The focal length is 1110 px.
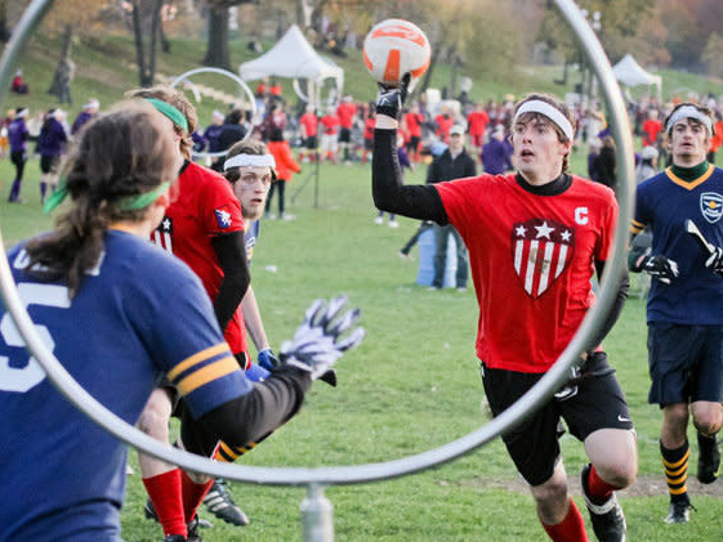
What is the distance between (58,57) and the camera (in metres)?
53.8

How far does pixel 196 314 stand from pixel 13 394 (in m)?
0.52

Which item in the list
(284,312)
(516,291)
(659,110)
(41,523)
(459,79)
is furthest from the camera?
(459,79)

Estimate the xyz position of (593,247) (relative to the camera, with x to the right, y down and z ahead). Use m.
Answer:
(1.07, -0.11, 5.14)

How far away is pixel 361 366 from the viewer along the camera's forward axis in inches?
441

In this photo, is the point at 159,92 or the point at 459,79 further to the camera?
the point at 459,79

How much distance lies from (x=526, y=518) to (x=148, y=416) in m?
2.44

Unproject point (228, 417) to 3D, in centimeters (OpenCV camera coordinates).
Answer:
(-35, 39, 296)

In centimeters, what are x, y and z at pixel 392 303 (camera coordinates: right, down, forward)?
(42, 44, 1508)

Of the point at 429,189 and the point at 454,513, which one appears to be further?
the point at 454,513

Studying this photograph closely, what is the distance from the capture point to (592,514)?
554cm

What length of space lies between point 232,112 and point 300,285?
5232mm

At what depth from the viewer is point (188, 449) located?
18.4ft

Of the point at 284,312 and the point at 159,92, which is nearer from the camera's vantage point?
the point at 159,92

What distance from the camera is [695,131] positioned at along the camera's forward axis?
677 cm

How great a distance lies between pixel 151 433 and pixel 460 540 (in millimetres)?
1869

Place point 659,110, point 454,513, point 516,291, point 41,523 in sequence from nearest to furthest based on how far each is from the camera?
point 41,523, point 516,291, point 454,513, point 659,110

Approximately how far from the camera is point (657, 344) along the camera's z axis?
22.3 ft

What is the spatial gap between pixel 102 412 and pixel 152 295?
33 cm

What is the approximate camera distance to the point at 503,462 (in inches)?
311

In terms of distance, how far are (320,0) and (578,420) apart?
36.3m

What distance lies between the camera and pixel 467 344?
12.5 metres

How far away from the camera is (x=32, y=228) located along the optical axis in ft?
68.0
